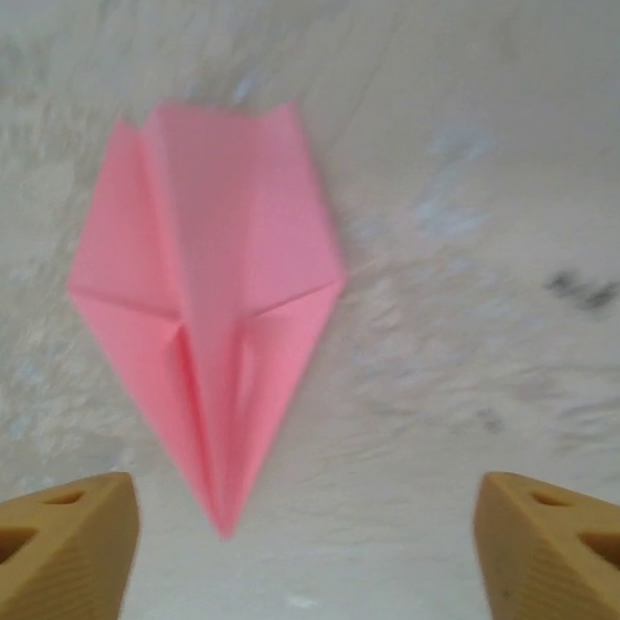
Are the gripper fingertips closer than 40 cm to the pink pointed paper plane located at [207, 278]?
Yes

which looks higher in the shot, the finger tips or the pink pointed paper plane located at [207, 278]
The pink pointed paper plane located at [207, 278]

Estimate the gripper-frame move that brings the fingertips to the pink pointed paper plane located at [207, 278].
Left: 4.9 cm, down: 2.8 cm and forward: 16.1 cm

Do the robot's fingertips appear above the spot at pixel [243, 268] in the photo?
No

